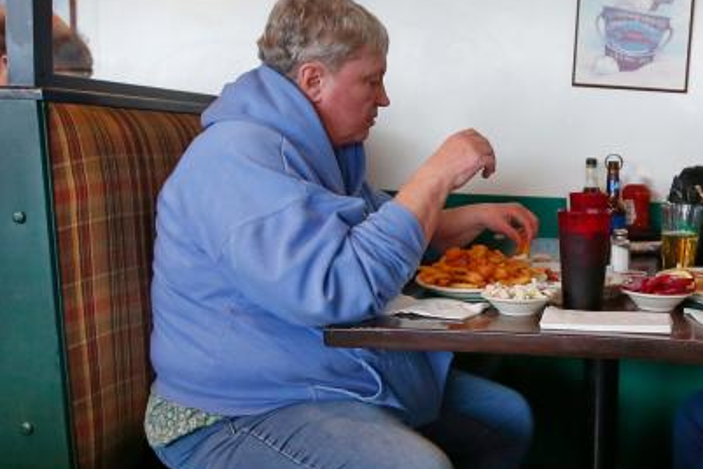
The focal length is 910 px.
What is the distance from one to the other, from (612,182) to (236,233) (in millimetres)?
1527

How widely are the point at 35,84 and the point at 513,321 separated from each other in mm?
922

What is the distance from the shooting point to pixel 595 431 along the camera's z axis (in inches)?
76.9

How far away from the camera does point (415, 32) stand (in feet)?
10.2

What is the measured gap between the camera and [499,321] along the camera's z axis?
152 centimetres

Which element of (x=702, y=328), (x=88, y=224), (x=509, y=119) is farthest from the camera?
(x=509, y=119)

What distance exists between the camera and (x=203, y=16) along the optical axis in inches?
130

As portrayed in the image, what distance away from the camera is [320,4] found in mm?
1781

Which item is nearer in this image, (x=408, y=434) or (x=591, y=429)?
(x=408, y=434)

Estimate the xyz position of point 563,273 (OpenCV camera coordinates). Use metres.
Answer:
(0.39, 0.07, 1.62)

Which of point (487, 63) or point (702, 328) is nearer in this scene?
point (702, 328)

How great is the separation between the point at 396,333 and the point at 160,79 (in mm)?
2151

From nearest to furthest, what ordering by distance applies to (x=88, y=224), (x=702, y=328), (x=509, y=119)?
(x=702, y=328) < (x=88, y=224) < (x=509, y=119)

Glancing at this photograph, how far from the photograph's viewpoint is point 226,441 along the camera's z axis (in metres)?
1.70

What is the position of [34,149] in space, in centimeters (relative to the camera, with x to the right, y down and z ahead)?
(-53, -14, 169)

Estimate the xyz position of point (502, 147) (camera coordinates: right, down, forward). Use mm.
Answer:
(517, -293, 3049)

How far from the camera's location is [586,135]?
116 inches

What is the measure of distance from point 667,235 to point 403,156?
1.37 m

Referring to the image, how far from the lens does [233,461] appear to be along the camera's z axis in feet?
5.50

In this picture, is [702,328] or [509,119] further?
[509,119]

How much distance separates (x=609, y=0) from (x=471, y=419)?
1566 mm

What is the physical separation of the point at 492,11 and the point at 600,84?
438 millimetres

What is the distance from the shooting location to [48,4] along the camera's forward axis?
175 cm
